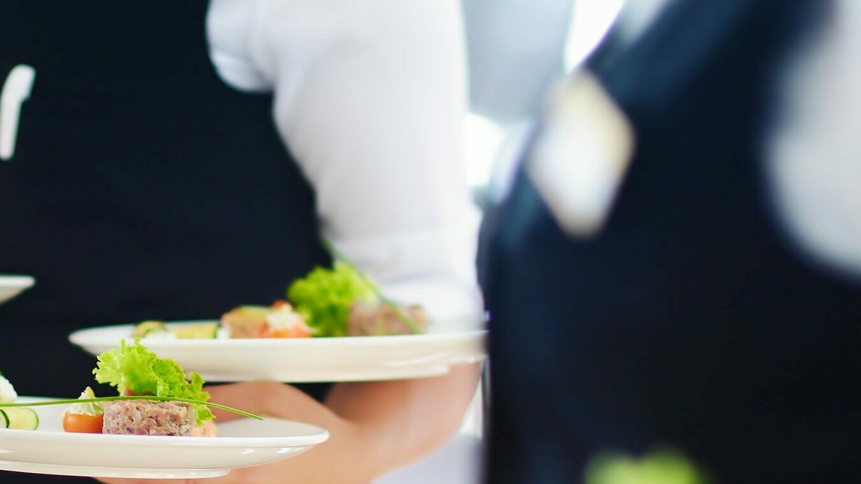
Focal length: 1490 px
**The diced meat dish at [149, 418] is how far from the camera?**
The diced meat dish at [149, 418] sits about 77.8 cm away.

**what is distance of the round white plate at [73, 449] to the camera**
Estimated at 67.6 cm.

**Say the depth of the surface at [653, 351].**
67.9 cm from the camera.

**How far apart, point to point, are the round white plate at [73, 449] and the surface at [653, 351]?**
Approximately 26.8 cm.

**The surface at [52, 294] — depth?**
117.9 cm from the camera.

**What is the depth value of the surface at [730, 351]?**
Somewhere near 65.1 cm.

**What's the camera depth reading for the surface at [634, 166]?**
69.4 cm.

